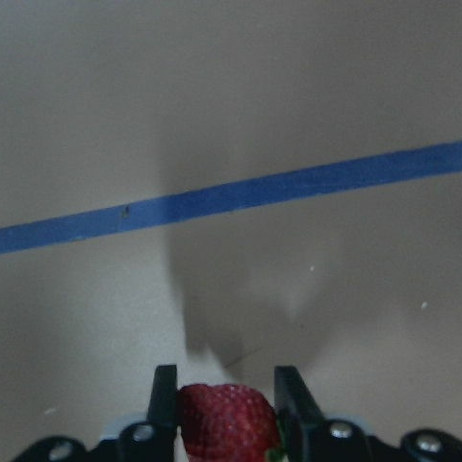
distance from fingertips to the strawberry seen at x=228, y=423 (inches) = 1
